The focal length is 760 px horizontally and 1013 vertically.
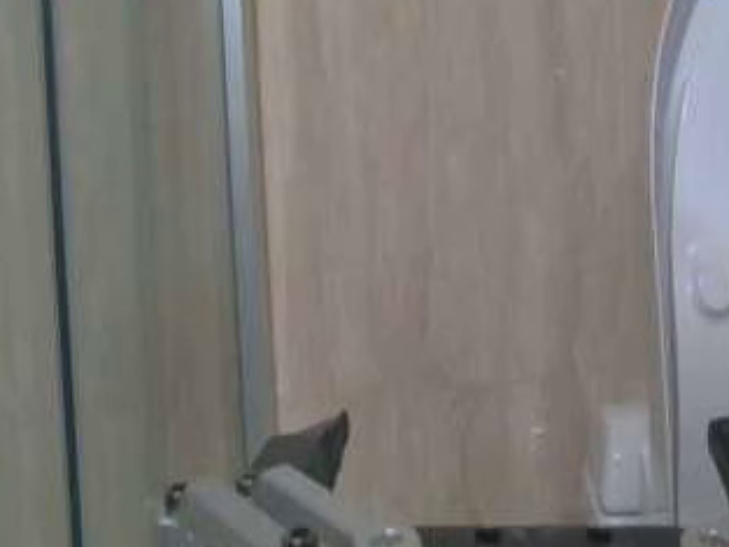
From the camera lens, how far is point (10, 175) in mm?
496

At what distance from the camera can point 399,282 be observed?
0.883m

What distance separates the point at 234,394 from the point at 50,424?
0.362m

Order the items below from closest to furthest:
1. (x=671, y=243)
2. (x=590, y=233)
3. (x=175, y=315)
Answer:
(x=671, y=243) → (x=175, y=315) → (x=590, y=233)

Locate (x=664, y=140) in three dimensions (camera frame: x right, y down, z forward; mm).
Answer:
(241, -80, 577)

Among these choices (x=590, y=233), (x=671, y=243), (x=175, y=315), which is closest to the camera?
(x=671, y=243)

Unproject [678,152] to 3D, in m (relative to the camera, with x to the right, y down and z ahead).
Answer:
(0.249, -0.072, 0.566)

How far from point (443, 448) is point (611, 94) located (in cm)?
36.8

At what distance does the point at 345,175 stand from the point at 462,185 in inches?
5.34

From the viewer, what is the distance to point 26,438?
47.5 centimetres

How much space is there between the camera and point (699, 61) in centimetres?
58.3

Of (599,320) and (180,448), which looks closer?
(180,448)

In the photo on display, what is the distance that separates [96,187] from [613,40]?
574 millimetres

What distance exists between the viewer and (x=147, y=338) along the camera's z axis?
0.683 metres

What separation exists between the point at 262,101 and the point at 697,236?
20.96 inches

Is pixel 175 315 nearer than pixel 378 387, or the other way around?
pixel 175 315

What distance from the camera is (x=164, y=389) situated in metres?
0.717

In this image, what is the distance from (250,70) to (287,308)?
207mm

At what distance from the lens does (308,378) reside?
89.4 centimetres

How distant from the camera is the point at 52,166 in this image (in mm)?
517

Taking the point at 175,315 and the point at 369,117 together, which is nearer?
the point at 175,315

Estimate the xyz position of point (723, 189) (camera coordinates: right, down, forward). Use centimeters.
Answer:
(28.0, -4.9, 55.2)

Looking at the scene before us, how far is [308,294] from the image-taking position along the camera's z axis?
89.5 cm
